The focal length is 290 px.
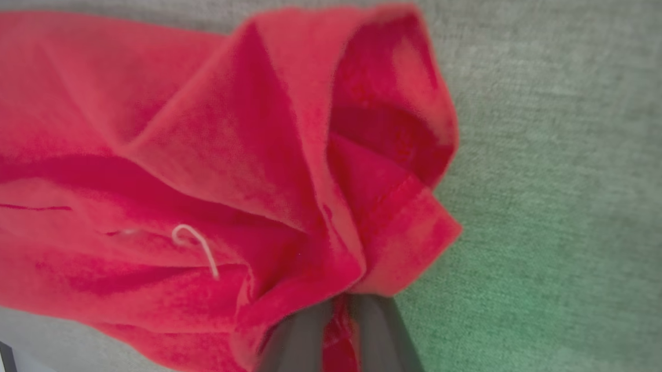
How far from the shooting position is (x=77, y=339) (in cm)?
15.4

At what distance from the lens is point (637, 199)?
0.065m

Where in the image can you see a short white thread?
(205,245)

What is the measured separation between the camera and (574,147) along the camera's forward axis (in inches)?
2.60

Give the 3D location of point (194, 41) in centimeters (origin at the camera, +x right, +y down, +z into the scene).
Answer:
(-3.7, -4.0, 7.9)

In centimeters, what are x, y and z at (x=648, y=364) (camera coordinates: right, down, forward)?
(9.2, 5.2, 7.5)

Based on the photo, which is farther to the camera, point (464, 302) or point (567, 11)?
point (464, 302)

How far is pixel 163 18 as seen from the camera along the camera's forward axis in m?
0.082

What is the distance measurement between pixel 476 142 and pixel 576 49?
2.9cm

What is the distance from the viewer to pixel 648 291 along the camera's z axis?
0.070m

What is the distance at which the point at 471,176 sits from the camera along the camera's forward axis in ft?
0.239

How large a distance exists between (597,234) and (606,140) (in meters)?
0.024

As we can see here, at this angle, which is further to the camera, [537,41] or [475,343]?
[475,343]

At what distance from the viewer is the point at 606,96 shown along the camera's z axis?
0.203 feet

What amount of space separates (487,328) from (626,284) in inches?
1.48

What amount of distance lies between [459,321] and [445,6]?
0.284ft

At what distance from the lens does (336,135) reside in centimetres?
7.5
